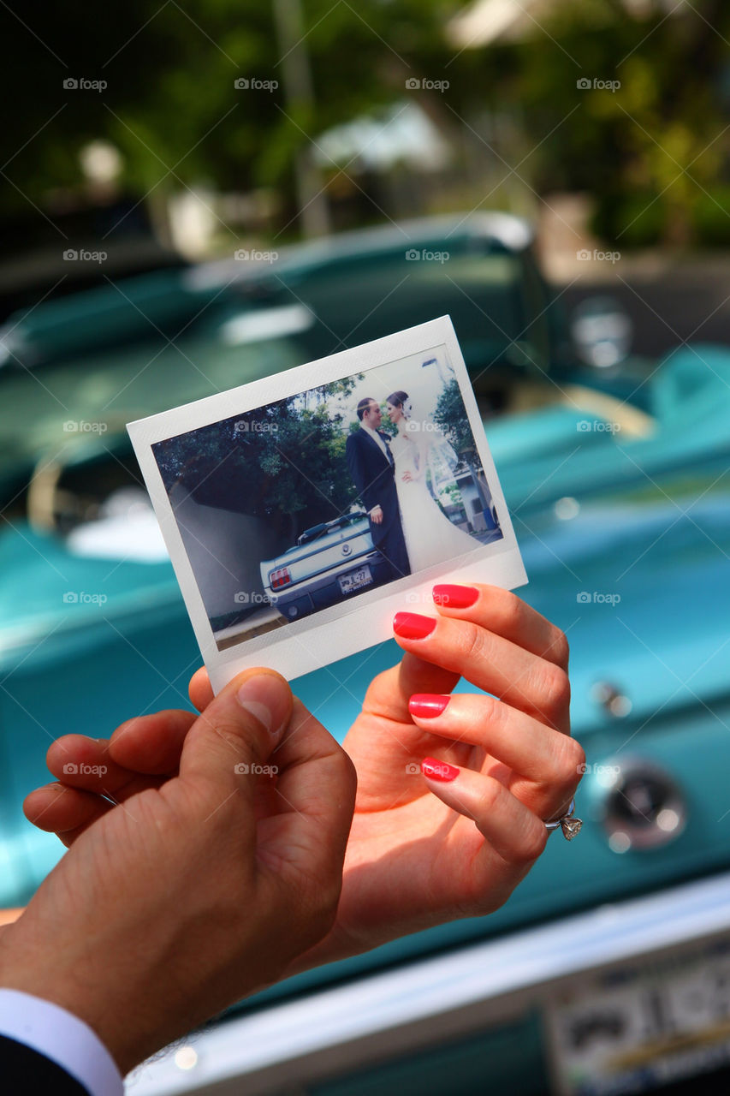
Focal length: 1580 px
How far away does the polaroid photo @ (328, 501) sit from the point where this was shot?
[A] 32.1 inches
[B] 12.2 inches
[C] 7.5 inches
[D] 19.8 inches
D
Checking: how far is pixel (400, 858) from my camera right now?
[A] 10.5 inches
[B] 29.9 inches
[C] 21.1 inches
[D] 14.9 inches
C
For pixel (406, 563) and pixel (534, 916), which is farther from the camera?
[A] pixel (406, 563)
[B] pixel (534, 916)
B
